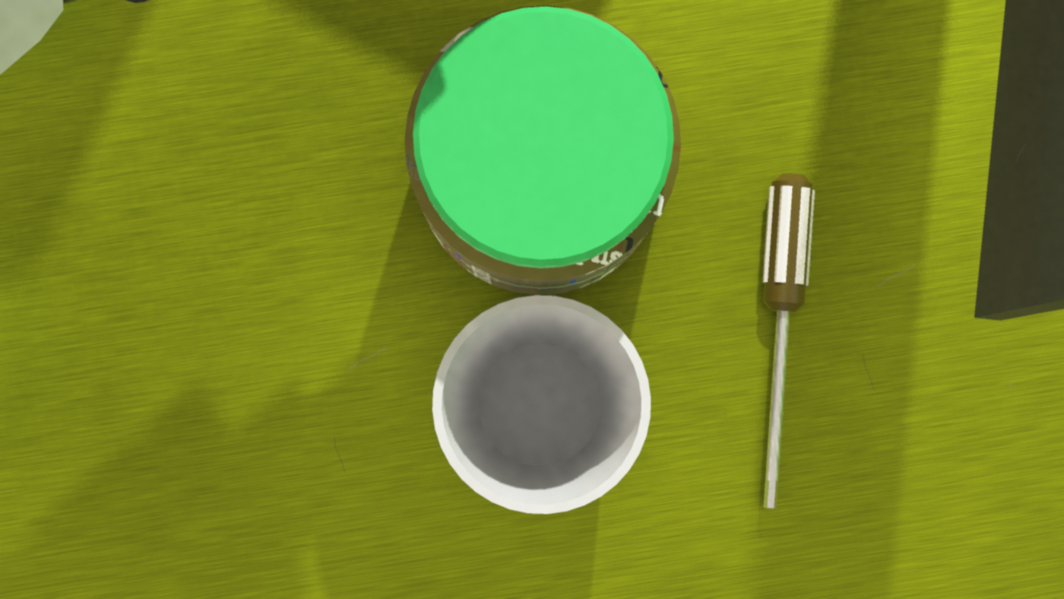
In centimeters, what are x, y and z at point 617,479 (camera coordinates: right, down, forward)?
(2.8, 5.9, 76.0)

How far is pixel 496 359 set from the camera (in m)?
0.835

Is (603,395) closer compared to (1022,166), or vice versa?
(1022,166)

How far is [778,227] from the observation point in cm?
83.1

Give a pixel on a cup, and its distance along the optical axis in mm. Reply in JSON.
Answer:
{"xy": [541, 404], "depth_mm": 838}

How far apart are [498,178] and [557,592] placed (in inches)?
7.23

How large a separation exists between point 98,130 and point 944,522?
1.117 ft

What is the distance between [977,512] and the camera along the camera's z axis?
841mm

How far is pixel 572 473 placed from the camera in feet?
2.640

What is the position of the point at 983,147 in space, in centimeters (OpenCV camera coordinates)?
(16.5, -5.6, 84.7)

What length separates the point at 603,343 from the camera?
2.580 feet

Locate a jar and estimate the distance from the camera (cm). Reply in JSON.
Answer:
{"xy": [542, 148], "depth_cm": 72.7}

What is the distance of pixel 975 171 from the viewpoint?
0.846 metres

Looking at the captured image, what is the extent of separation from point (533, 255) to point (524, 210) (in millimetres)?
15

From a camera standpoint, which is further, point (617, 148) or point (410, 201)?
point (410, 201)

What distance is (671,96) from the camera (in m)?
0.748

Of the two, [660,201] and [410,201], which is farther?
[410,201]

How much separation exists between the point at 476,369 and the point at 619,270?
7.0 cm

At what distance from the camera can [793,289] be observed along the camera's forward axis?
82.9cm
